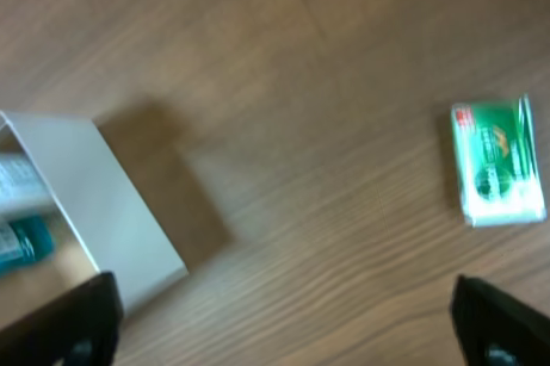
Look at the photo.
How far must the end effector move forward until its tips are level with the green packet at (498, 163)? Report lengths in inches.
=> Around 7.7 inches.
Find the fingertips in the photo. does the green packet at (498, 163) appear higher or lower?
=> Higher.
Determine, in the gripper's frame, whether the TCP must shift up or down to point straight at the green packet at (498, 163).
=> Down.
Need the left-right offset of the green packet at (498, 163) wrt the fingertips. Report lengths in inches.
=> Right by 6.1 inches.
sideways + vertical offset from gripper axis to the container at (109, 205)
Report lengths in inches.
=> Left by 6.7 inches, then down by 4.7 inches.
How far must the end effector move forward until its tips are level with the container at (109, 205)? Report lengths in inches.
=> Around 8.7 inches.
